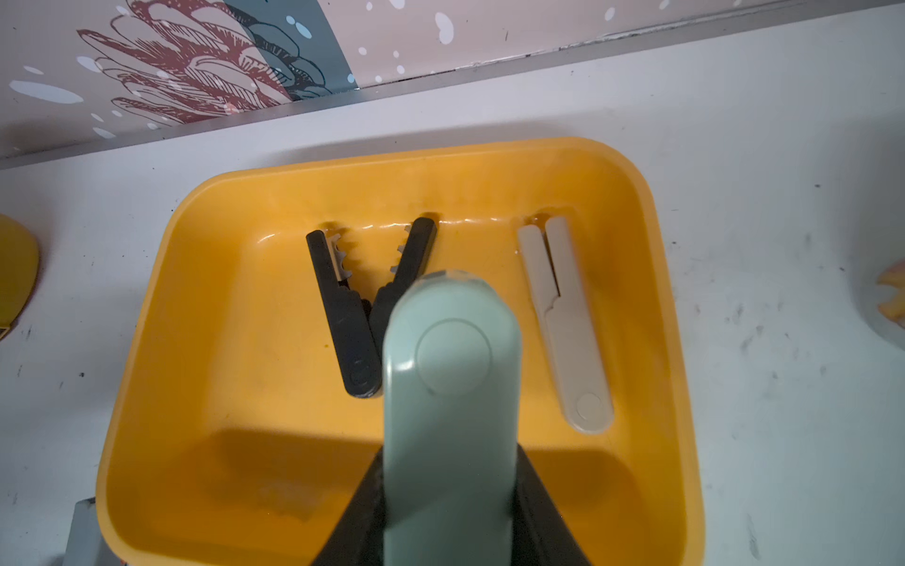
**If a cursor that belongs on the black pliers seen at 349,319 sat on the beige pliers seen at 569,324 instead, which way would it be off, left or right?**
right

**If the image were flipped horizontally, which would be further left, the black pliers seen at 349,319 or the beige pliers seen at 569,324?**
the beige pliers

**If you ran a tape measure from the lens to each object, which of the mint pliers seen at 451,392 or the black pliers seen at 349,319 would give the smaller reading?**
the mint pliers

